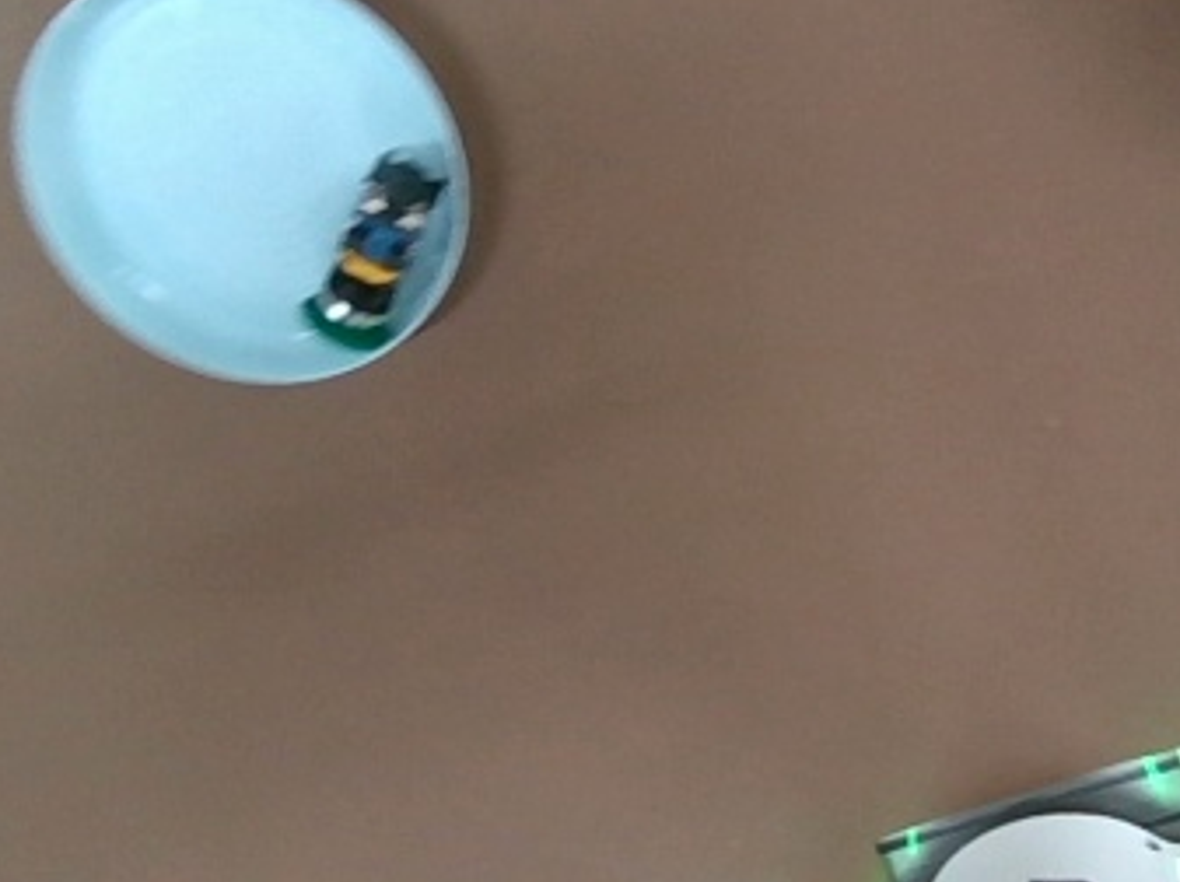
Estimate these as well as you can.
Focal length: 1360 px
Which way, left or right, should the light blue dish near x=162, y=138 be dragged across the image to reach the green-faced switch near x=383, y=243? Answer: Right
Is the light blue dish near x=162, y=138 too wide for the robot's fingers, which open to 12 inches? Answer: No
